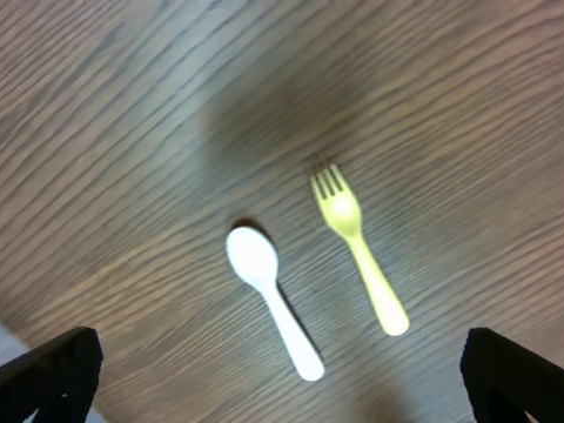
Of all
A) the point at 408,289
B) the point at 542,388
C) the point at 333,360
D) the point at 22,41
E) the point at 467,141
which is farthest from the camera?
the point at 333,360

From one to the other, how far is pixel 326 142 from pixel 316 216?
0.05 meters

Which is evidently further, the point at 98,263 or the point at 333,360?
the point at 333,360

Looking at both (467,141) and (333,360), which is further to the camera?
(333,360)

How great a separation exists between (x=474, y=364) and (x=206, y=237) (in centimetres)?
21.7

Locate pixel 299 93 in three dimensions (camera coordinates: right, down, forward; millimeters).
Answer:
(11, -77, 248)

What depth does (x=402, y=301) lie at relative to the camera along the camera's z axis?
311mm

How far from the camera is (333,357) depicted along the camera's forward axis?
32.8cm

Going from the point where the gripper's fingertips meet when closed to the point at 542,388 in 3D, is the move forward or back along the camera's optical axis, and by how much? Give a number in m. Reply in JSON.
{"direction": "back", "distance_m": 0.028}

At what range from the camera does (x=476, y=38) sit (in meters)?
0.24

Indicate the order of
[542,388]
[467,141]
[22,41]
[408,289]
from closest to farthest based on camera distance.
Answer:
[542,388] → [22,41] → [467,141] → [408,289]

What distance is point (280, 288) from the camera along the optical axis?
300 mm

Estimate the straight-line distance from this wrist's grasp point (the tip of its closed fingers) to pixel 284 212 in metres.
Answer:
0.18

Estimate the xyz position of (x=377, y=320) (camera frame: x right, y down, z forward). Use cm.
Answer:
(7.9, 9.0, 31.6)

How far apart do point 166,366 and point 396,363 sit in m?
0.20

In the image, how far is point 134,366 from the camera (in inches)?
12.60

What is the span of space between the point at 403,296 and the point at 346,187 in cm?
10.9

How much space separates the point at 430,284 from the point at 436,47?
0.18 metres

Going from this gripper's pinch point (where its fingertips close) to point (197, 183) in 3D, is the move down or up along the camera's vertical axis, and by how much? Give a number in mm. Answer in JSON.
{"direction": "up", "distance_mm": 54}

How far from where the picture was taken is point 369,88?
0.25 m

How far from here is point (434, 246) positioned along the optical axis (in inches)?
11.58

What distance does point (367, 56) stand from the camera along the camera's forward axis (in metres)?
0.24

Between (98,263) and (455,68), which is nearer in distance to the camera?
(455,68)

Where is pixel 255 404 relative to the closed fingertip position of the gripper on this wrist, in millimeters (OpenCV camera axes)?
(-22, 140, 248)

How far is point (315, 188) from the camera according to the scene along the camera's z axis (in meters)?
0.27

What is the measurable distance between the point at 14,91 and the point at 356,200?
237mm

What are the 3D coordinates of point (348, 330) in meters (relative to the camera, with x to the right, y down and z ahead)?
(0.055, 0.099, 0.318)
